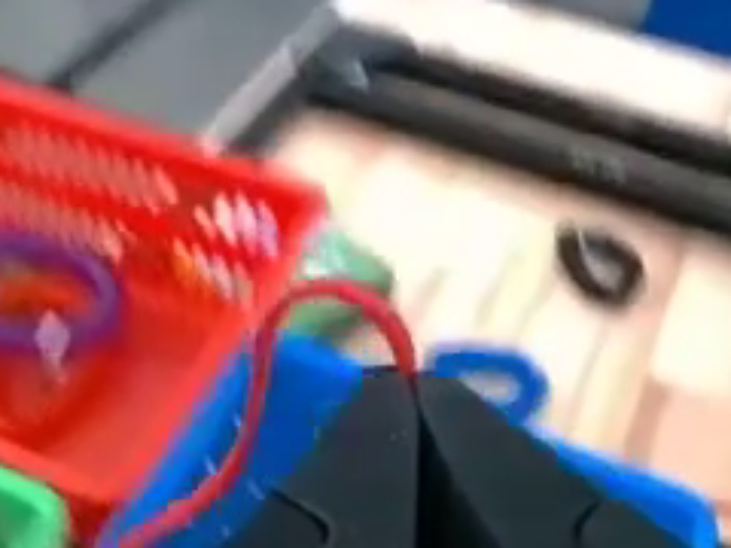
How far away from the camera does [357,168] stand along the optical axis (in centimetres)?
59.5

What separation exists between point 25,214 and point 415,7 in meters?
0.462

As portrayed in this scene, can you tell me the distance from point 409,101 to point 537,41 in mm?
134

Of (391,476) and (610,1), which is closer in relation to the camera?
(391,476)

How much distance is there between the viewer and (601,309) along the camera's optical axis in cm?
52.6

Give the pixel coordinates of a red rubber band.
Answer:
(257, 391)

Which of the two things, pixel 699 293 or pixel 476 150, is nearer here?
pixel 699 293

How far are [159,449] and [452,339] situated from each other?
0.301m

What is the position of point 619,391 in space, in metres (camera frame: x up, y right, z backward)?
(-0.057, 0.123, -0.486)

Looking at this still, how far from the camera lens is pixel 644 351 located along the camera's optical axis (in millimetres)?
505

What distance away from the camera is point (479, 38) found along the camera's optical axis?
0.699m

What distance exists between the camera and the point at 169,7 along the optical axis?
2.261 m

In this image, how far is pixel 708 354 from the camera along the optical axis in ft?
1.664

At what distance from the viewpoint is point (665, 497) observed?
21.7 cm

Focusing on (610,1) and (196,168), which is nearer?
(196,168)

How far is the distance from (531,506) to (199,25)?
225.0 centimetres

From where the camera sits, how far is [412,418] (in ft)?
0.299

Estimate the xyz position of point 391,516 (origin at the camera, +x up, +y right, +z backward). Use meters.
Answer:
(-0.017, 0.002, -0.072)
